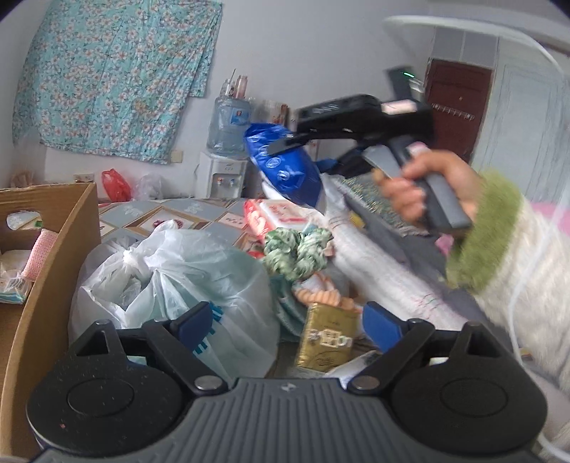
Q: Find out if the surface at (279, 53) is farther than 70 centimetres from the camera
Reply YES or NO.
A: YES
Q: How far away does the surface at (253, 347) sit from the point where this was shot (cm)?
A: roughly 21.1 centimetres
Q: Please compare the surface at (289, 266) and the surface at (446, 286) and say which is nearer to the camera.
A: the surface at (289, 266)
